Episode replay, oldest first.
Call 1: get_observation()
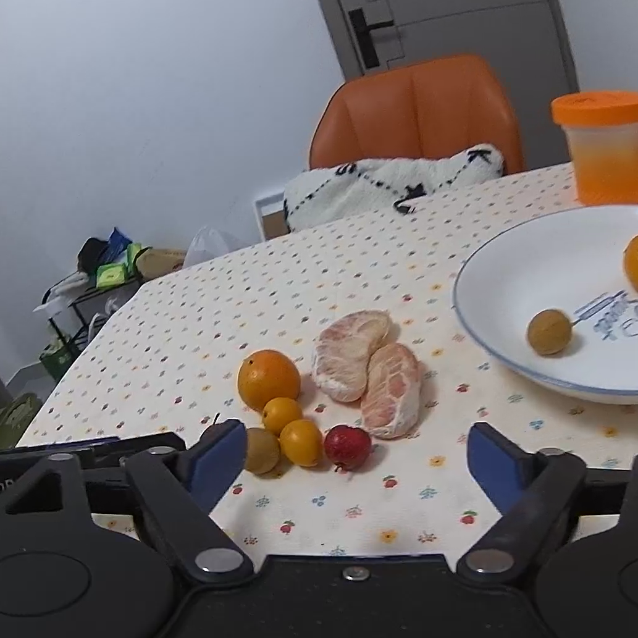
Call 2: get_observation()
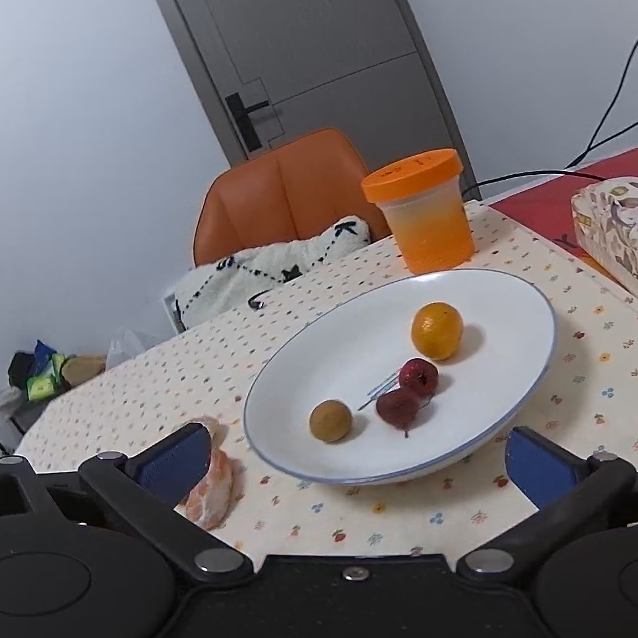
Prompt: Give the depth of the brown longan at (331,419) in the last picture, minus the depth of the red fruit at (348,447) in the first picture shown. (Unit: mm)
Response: 52

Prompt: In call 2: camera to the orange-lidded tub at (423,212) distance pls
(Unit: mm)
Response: 436

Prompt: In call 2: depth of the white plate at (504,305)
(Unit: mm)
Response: 311

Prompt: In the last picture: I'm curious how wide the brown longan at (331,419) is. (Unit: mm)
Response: 29

